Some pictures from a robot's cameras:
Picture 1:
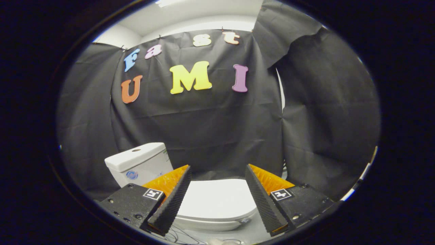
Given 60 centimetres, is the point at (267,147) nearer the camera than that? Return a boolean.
false
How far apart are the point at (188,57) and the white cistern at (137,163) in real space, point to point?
114.7 centimetres
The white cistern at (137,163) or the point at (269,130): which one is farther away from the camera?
the point at (269,130)
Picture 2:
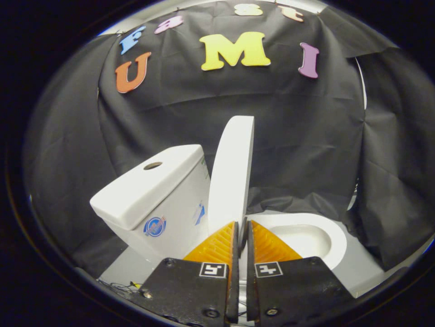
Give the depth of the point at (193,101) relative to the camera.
82.2 centimetres
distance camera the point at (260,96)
76.1 centimetres
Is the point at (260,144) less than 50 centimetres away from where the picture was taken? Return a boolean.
false
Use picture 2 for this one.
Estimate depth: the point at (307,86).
66.7 centimetres
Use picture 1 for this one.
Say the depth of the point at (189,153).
108.2 centimetres
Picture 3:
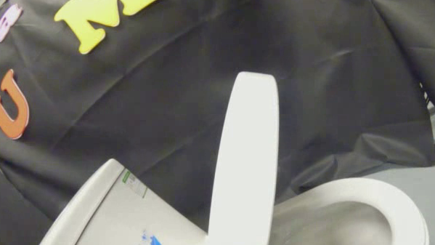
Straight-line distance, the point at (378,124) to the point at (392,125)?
7.8 centimetres
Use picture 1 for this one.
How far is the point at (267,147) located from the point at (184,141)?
84.9 centimetres
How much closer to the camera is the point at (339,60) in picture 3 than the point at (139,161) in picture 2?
18.3 centimetres
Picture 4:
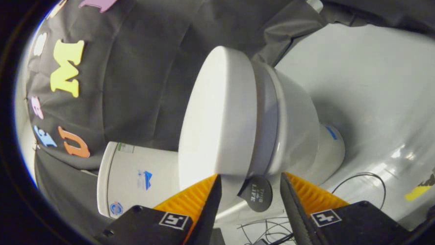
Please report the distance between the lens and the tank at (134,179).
45.0 centimetres
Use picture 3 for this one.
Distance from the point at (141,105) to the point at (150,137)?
16.6 centimetres
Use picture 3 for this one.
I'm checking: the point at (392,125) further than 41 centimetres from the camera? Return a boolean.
true
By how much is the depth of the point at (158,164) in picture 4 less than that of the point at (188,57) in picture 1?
34.7 centimetres
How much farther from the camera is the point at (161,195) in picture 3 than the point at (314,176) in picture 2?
16.9 centimetres
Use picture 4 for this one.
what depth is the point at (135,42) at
70.3 centimetres
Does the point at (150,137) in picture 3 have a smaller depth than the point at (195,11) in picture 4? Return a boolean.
false
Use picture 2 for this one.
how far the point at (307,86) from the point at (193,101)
73.4 centimetres
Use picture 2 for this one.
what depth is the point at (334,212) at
88.8 centimetres
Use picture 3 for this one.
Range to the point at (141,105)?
93.0 centimetres
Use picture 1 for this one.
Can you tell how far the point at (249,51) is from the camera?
92.9 centimetres
